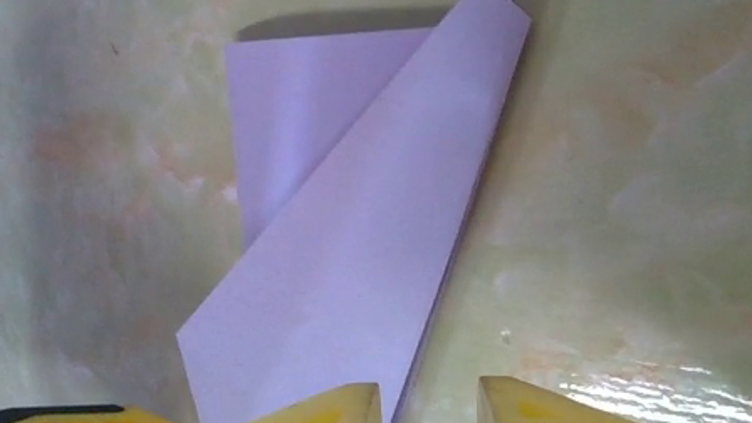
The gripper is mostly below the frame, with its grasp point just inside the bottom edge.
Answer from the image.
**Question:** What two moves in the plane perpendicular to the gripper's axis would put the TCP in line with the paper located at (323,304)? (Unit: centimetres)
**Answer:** Left 2.4 centimetres, down 2.7 centimetres.

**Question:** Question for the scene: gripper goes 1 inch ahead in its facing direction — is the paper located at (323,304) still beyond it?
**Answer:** Yes.

